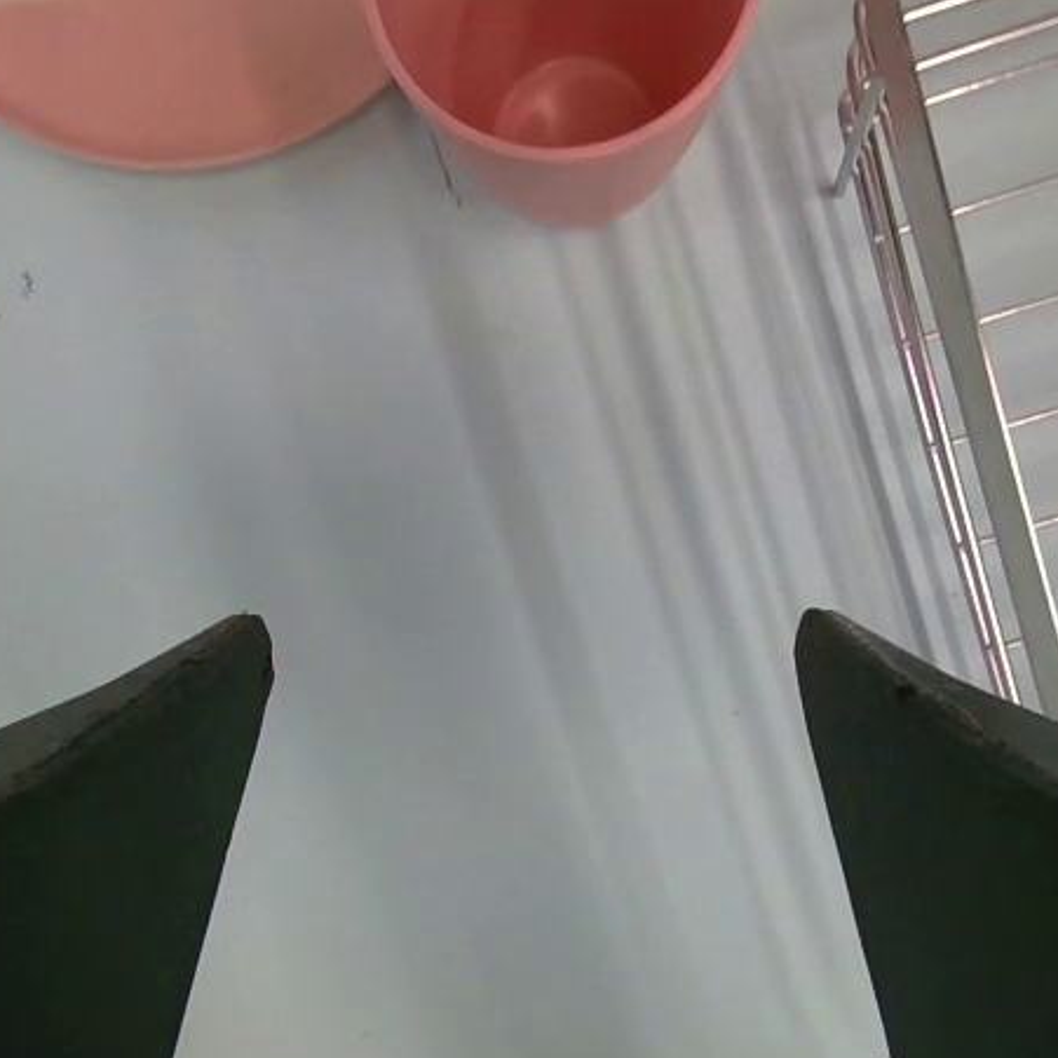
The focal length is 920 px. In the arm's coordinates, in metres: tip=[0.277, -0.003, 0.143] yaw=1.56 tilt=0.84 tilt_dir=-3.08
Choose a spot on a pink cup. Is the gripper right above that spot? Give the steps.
Pink cup: at (566, 76)
Spot straight below the gripper: (572, 563)
Gap right in the image ≈ 0.000 m
Gap up in the image ≈ 0.146 m
Image right, in the arm's axes = (cos(yaw), sin(yaw)) = (cos(1.56), sin(1.56)) = (0.011, 1.000)
Image up, in the arm's axes = (-sin(yaw), cos(yaw)) = (-1.000, 0.011)
Move = gap right × image right + gap up × image up = 0.000 × (0.011, 1.000) + 0.146 × (-1.000, 0.011) = (-0.146, 0.002) m
Goal = tip + move = (0.277, -0.003) + (-0.146, 0.002) = (0.131, -0.001) m
Distance to move = √((-0.146)² + 0.002²) = 0.146 m
Lined up (within 0.02 m)? 0.146 ≥ 0.02, so no
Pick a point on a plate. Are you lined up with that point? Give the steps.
Plate: at (123, 62)
Spot straight below the gripper: (572, 563)
Gap right in the image ≈ -0.135 m
Gap up in the image ≈ 0.155 m
Image right, in the arm's axes = (cos(yaw), sin(yaw)) = (cos(1.56), sin(1.56)) = (0.011, 1.000)
Image up, in the arm's axes = (-sin(yaw), cos(yaw)) = (-1.000, 0.011)
Move = gap right × image right + gap up × image up = -0.135 × (0.011, 1.000) + 0.155 × (-1.000, 0.011) = (-0.156, -0.133) m
Goal = tip + move = (0.277, -0.003) + (-0.156, -0.133) = (0.121, -0.136) m
Distance to move = √((-0.156)² + (-0.133)²) = 0.205 m
Lined up (within 0.02 m)? 0.205 ≥ 0.02, so no
